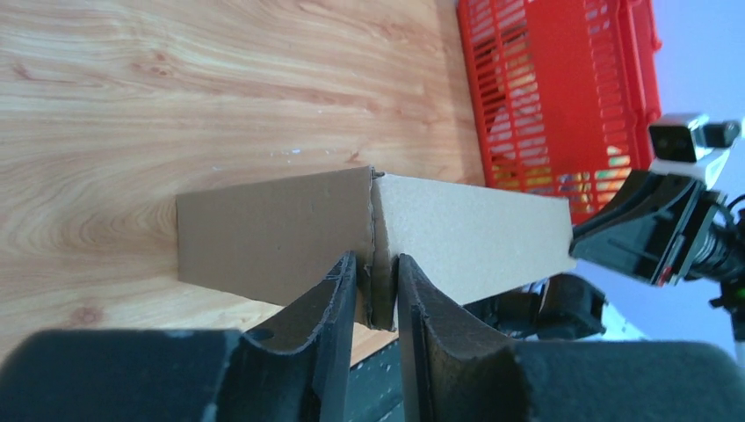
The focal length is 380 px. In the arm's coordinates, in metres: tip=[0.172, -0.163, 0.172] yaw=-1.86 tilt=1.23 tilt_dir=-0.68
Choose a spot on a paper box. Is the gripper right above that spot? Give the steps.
Paper box: at (267, 232)
Going straight down, the gripper lands at: (372, 259)
Gap right in the image ~ -0.006 m
Gap up in the image ~ 0.015 m
Image right, in the arm's axes = (cos(yaw), sin(yaw)) = (cos(-1.86), sin(-1.86)) = (-0.285, -0.958)
Image up, in the arm's axes = (-sin(yaw), cos(yaw)) = (0.958, -0.285)
Move = gap right * image right + gap up * image up = -0.006 * (-0.285, -0.958) + 0.015 * (0.958, -0.285) = (0.016, 0.001) m
Goal = tip + move = (0.172, -0.163) + (0.016, 0.001) = (0.188, -0.162) m
Distance to move = sqrt(0.016**2 + 0.001**2) = 0.016 m
Lined up (within 0.02 m)? 0.016 < 0.02, so yes
